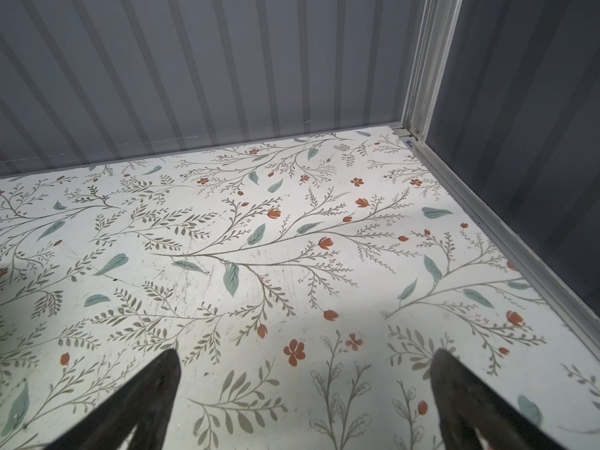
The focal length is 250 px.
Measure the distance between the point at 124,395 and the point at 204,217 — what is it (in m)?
0.252

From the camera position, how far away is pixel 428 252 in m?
0.246

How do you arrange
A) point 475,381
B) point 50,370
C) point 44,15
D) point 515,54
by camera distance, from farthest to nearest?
1. point 44,15
2. point 515,54
3. point 50,370
4. point 475,381

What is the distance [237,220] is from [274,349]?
5.83 inches

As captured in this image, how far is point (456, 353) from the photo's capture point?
0.605ft

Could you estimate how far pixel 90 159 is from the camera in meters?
0.449

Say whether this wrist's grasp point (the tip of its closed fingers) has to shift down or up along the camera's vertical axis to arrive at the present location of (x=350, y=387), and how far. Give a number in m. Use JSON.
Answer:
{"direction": "down", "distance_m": 0.057}

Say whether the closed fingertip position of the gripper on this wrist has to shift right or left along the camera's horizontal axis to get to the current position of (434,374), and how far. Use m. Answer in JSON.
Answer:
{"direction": "right", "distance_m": 0.050}

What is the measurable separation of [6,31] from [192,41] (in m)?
0.225

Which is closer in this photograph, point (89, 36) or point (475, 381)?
point (475, 381)

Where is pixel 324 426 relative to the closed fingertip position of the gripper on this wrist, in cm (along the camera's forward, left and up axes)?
(6.7, -1.5, -7.1)

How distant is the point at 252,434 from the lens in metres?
0.164

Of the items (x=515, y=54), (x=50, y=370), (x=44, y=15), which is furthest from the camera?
(x=44, y=15)

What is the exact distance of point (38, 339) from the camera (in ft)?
0.716

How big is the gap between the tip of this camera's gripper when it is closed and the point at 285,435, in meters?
0.101

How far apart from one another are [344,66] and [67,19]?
37.9 cm

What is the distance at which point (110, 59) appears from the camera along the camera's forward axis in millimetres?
359

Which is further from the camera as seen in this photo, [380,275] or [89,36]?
[89,36]

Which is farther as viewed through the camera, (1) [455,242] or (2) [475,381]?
(1) [455,242]

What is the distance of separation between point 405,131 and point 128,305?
1.537ft

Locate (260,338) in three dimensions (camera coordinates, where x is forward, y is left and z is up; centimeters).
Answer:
(20.4, 3.1, -8.4)

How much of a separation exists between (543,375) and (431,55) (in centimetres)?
41.8

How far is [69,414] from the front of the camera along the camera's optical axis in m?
0.179

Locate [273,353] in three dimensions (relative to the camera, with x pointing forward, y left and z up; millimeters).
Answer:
(196, 20, -91)

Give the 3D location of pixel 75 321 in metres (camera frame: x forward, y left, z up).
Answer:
(0.227, 0.195, -0.078)

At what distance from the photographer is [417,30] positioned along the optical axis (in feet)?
1.263

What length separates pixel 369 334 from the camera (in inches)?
7.83
